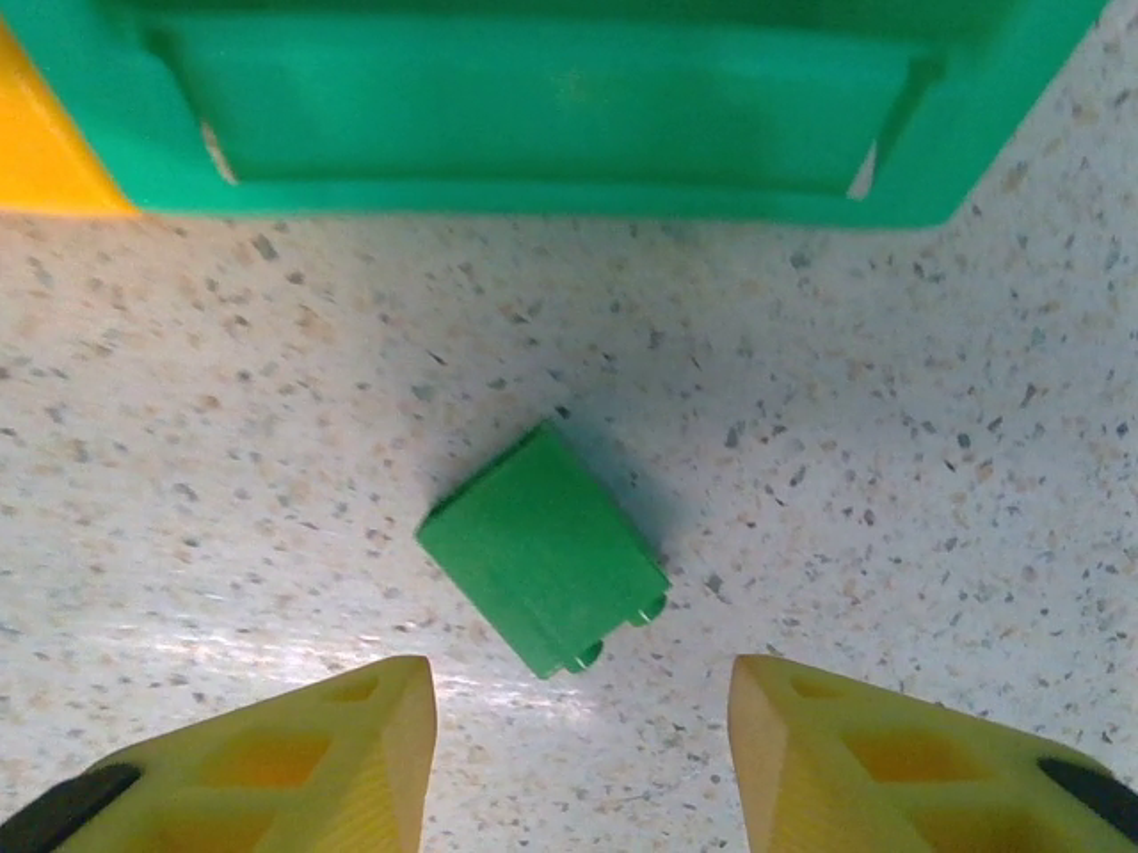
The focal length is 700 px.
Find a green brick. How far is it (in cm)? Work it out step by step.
Pixel: (543, 573)
Opposite edges: (480, 614), (616, 502)
Apparent size = √((616 - 480)² + (614 - 502)²) = 176 px
True size ≈ 3.3 cm
Distance from the camera = focal length · true size / apparent size = 700 · 3.3 / 176 = 13.1 cm
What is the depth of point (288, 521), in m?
0.14
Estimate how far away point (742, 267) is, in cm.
13.4
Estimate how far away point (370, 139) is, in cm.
9.1
